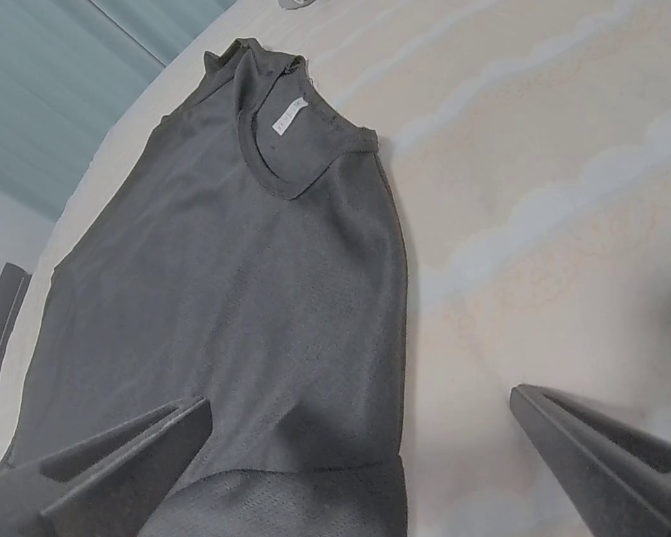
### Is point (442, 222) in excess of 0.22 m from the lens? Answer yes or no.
No

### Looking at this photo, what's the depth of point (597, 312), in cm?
7.7 cm

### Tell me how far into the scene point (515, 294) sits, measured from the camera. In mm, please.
94 mm

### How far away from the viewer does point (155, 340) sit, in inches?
8.1 in

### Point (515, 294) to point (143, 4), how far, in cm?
183.8 cm

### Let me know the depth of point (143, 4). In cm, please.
110.8 cm

